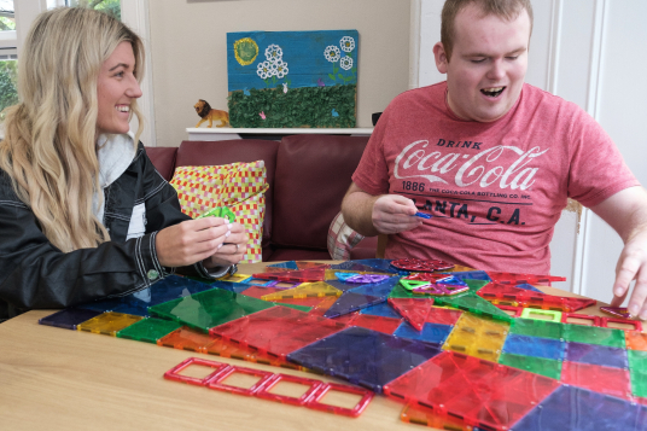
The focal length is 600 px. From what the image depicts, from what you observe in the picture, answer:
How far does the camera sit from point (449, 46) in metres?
1.54

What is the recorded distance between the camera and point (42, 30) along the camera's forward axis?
133 cm

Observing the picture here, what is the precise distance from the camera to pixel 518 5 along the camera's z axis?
4.71ft

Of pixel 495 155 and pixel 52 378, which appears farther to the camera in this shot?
pixel 495 155

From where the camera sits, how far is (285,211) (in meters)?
2.71

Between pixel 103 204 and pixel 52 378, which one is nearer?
pixel 52 378

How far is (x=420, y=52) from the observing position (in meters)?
2.49

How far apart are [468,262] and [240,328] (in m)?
0.78

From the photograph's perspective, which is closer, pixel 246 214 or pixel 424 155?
pixel 424 155

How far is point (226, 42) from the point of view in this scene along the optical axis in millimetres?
3213

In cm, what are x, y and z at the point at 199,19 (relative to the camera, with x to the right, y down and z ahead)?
(-68, -107, 325)

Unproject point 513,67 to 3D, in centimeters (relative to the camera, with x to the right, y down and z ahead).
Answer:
(45, -35, 146)

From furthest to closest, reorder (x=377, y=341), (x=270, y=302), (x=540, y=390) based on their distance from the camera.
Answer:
(x=270, y=302), (x=377, y=341), (x=540, y=390)

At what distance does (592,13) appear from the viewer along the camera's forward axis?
7.11ft

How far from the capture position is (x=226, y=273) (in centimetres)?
129

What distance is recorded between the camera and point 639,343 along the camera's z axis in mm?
941

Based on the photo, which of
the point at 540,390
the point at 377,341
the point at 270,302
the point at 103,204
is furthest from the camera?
the point at 103,204

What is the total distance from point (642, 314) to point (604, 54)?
4.64 ft

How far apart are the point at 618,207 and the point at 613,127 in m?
0.88

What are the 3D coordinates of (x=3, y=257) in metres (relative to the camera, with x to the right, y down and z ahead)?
(-0.61, 0.08, 1.09)

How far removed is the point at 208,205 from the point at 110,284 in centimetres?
147

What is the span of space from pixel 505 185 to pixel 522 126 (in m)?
0.16

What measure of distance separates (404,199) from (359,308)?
452mm
